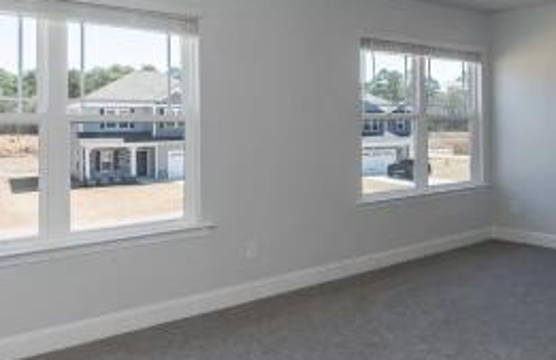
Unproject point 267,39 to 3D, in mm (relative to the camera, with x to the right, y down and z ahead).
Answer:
(-68, -1040, 4799)

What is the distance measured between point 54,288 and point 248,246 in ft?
4.39

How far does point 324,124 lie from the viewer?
5.21 m

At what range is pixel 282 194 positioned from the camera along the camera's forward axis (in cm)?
498

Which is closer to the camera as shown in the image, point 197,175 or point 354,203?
point 197,175

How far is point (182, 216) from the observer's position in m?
4.63

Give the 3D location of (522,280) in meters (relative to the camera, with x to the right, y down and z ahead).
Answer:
(1.93, 0.78, 5.09)

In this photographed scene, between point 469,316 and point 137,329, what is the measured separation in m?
2.10

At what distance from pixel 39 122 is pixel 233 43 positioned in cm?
138

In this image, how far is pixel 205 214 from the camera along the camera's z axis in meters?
4.60

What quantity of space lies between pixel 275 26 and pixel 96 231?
190 cm

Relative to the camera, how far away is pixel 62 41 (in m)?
4.00

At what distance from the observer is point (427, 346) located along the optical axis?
12.4 ft

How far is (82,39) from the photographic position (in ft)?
13.4

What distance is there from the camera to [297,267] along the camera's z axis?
512cm

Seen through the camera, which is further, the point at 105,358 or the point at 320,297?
the point at 320,297

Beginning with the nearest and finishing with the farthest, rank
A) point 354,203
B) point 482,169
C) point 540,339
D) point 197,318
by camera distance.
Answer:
point 540,339 < point 197,318 < point 354,203 < point 482,169

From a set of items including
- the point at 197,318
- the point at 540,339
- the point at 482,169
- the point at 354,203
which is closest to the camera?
the point at 540,339

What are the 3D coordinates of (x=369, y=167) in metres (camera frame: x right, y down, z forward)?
(0.81, -0.12, 5.73)

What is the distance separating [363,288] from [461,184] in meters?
2.05

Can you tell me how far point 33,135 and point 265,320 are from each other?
1.80m

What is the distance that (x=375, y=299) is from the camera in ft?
15.5
